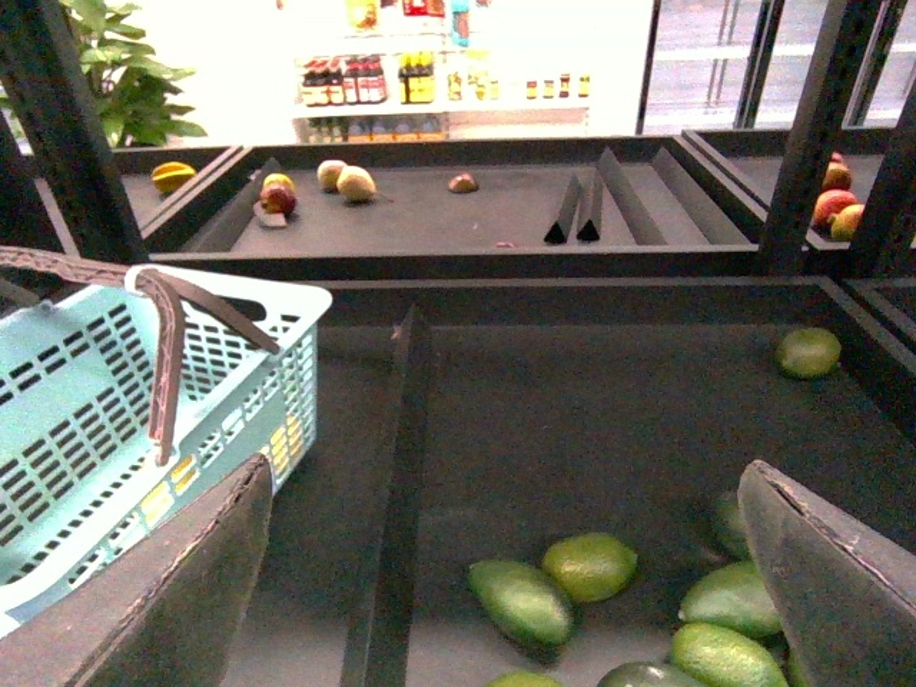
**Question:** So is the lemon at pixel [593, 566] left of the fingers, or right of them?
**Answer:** Right

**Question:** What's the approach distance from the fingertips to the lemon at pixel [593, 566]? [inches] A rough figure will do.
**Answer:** Approximately 10in

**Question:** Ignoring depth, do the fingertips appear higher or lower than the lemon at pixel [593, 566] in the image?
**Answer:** Higher

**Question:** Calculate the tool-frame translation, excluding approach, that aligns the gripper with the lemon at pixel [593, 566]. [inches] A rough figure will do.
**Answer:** Right by 4in, down by 13in

